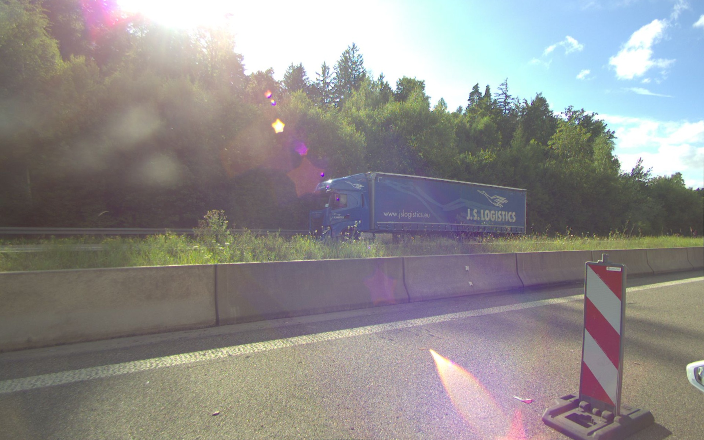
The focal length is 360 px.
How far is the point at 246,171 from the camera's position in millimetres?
27971

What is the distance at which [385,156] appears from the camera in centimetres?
3342

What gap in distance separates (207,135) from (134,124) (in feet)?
14.5

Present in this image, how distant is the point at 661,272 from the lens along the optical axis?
453 inches

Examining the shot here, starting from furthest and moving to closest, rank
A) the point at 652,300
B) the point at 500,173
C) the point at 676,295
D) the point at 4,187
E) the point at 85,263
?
the point at 500,173 > the point at 4,187 > the point at 676,295 > the point at 652,300 > the point at 85,263

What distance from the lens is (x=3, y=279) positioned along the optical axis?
164 inches

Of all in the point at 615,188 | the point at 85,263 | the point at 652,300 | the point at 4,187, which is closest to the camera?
the point at 85,263

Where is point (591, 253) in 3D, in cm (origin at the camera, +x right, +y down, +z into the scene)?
(709, 89, 1081)

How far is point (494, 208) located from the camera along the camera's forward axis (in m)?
25.3

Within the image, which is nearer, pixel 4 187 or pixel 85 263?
pixel 85 263

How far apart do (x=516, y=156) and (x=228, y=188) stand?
34822 mm

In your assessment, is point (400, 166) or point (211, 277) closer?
point (211, 277)

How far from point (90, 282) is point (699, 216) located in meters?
101

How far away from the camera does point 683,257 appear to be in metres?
14.2

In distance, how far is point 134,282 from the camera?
4792mm

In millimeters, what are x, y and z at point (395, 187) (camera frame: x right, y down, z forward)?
(2332, -1942, 20842)

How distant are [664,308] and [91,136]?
26372 millimetres

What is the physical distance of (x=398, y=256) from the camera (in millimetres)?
7153

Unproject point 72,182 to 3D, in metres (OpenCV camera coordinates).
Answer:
(-16.87, -2.31, 21.61)

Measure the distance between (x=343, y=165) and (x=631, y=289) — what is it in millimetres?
23749

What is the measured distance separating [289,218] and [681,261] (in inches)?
941

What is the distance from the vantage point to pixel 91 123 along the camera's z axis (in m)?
21.4

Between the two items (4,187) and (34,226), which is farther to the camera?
(4,187)
